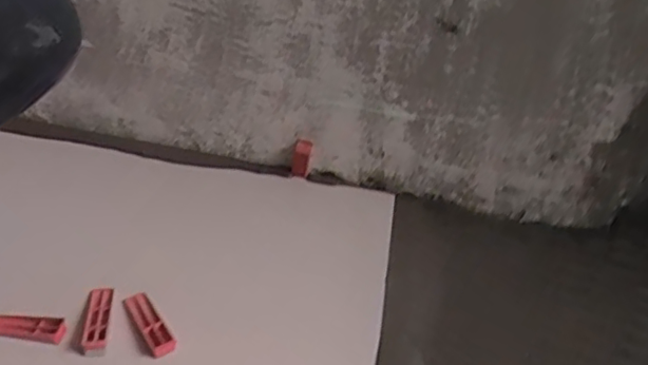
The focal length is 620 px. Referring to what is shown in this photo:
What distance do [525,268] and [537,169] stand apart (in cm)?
10.5

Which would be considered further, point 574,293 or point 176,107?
point 176,107

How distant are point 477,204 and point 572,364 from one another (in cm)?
20.4

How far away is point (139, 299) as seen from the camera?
22.09 inches

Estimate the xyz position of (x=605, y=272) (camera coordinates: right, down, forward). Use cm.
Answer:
(29.4, 9.4, 64.7)

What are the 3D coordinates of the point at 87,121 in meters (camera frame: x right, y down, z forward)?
(-0.277, -0.071, 0.717)

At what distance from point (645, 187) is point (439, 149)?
21.3 centimetres

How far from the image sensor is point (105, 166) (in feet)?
2.281

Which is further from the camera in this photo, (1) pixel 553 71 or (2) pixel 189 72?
(2) pixel 189 72

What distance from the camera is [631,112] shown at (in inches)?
23.12

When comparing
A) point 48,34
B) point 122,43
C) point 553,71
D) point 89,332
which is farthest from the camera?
point 122,43

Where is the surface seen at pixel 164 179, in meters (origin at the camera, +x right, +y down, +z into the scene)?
(-0.182, -0.003, 0.699)

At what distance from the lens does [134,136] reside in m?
0.723

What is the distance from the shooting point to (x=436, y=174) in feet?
2.257

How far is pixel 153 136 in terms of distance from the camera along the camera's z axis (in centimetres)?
72.1

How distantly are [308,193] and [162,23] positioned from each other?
9.71 inches

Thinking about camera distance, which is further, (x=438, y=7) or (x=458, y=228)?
(x=458, y=228)

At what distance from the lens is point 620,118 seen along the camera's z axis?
1.952 ft

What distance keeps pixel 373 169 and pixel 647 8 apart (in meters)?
0.309

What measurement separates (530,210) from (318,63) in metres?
0.286

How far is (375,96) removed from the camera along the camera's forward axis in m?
0.642

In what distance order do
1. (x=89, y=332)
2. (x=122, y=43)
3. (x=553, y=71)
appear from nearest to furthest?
1. (x=89, y=332)
2. (x=553, y=71)
3. (x=122, y=43)

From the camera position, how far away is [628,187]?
645 millimetres
